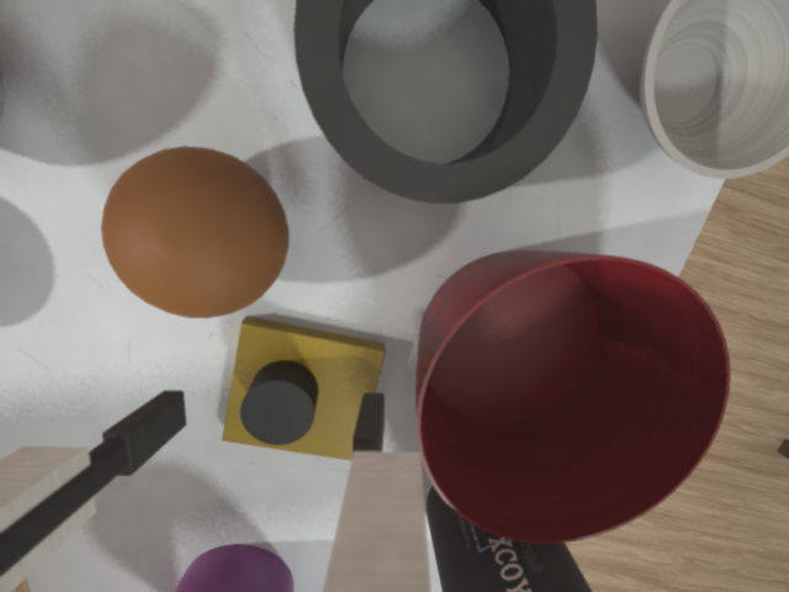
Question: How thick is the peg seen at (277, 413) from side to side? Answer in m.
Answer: 0.034 meters.

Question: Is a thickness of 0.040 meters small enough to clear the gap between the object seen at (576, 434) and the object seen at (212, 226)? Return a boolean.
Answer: True

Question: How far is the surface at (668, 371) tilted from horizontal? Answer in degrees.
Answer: 82°.

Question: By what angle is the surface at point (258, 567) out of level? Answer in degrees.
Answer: 85°.

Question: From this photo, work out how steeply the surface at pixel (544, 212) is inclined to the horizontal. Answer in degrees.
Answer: 0°.

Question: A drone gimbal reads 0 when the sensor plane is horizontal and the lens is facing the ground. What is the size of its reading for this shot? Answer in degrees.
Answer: 17°.

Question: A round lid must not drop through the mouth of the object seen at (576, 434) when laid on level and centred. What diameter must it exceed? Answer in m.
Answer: 0.118 meters.

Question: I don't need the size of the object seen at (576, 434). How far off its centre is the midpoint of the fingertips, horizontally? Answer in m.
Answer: 0.112 meters.

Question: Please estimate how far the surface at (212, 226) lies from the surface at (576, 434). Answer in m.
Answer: 0.197 meters.

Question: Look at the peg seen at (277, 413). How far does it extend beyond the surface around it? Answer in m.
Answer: 0.022 meters.

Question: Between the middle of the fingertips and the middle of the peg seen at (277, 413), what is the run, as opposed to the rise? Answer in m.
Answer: 0.027 meters.

